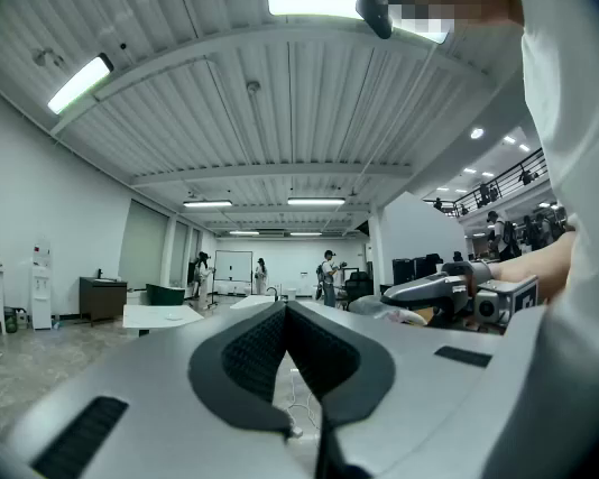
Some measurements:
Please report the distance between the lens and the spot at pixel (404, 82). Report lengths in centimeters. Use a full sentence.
The distance between the lens and the spot at pixel (404, 82) is 121cm.
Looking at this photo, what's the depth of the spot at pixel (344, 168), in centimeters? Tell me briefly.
The depth of the spot at pixel (344, 168) is 272cm.
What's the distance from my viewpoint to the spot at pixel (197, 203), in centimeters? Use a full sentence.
The spot at pixel (197, 203) appears at a camera distance of 349cm.
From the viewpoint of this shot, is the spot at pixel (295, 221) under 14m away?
Yes.
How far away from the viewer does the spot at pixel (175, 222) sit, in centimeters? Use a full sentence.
Along the camera's viewing axis, the spot at pixel (175, 222) is 467cm out.
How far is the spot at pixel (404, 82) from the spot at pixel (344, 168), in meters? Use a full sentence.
In the real scene, the spot at pixel (404, 82) and the spot at pixel (344, 168) are separated by 1.60m, point to point.
